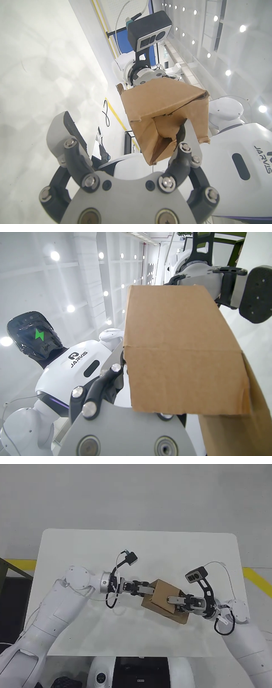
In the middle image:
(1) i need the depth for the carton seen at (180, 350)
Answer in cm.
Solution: around 6.0 centimetres
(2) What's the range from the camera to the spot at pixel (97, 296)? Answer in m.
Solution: around 4.155 metres
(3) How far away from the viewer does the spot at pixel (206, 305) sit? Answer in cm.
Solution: around 8.0 centimetres
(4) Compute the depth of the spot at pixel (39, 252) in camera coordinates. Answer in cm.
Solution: around 249.1 centimetres
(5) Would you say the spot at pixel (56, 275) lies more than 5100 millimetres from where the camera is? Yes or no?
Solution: no
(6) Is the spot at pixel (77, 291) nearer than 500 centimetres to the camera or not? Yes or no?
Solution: yes
